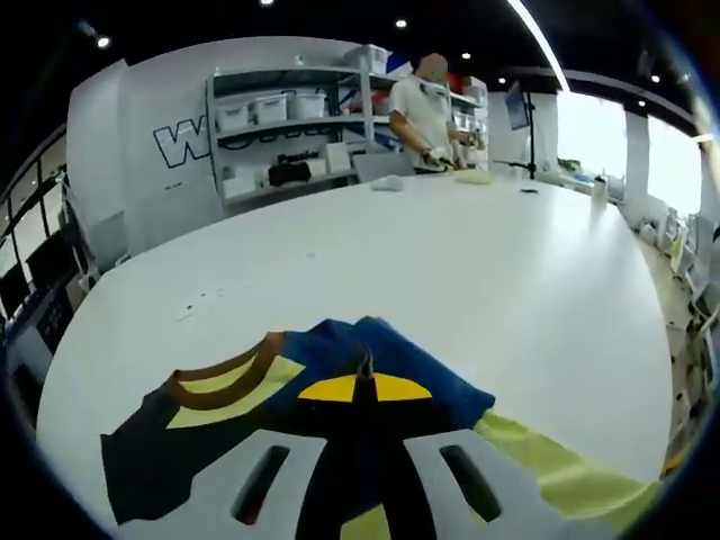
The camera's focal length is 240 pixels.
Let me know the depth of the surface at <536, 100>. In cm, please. 165.7 centimetres
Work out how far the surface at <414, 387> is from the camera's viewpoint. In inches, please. 3.5 inches
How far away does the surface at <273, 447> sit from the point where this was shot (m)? 0.050 metres
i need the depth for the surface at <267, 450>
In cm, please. 4.8 centimetres
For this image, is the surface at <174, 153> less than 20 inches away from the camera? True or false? false
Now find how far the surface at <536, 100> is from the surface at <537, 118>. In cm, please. 75.4 centimetres
